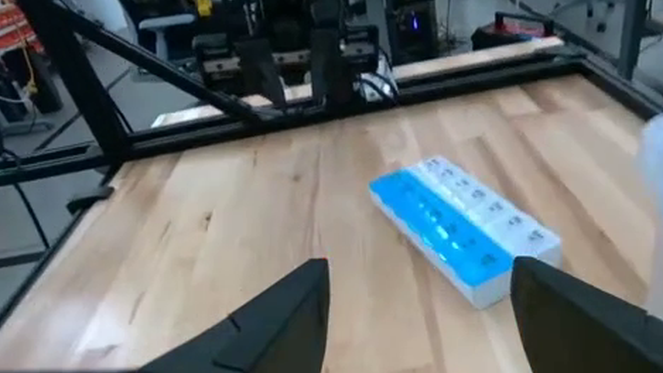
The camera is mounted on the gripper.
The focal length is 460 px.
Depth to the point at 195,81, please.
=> ~70.2 centimeters
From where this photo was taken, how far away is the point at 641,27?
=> ~181.2 centimeters
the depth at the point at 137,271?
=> ~50.5 centimeters
